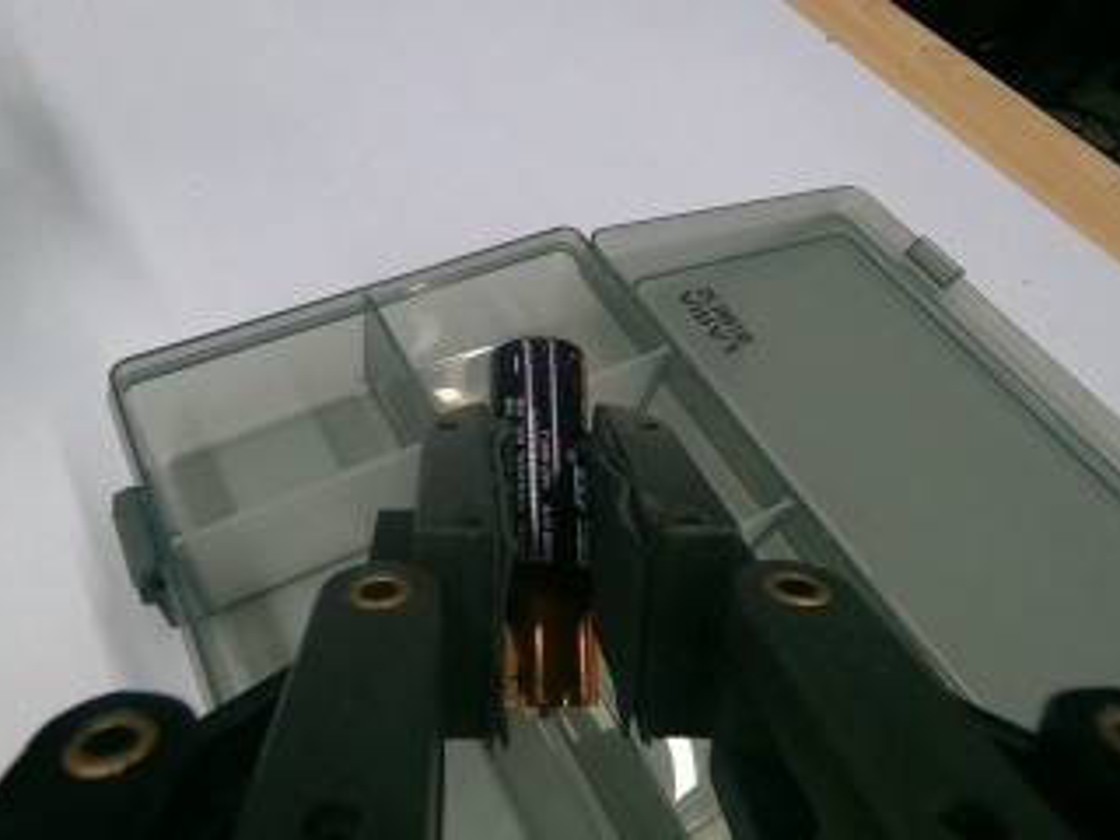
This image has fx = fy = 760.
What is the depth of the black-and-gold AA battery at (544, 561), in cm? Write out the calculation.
Physical size ~ 5.2 cm
Edge pixels: (537, 337), (550, 708)
Size in pixels = sqrt((550 - 537)**2 + (708 - 337)**2) = 371 px
Distance = focal length * physical size / size in pixels = 760 * 5.2 / 371 = 10.7 cm
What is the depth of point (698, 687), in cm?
7.8
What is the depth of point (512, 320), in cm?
23.8
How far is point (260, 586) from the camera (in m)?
0.188
